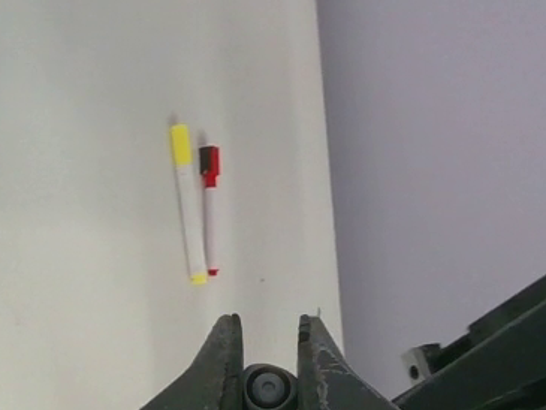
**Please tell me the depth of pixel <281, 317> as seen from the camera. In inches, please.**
~24.0 inches

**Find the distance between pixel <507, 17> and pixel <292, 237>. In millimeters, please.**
~340 millimeters

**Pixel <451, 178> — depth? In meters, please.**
~0.728 meters

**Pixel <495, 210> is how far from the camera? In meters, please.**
~0.702 meters

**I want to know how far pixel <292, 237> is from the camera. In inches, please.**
~25.6 inches

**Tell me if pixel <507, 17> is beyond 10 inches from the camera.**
yes

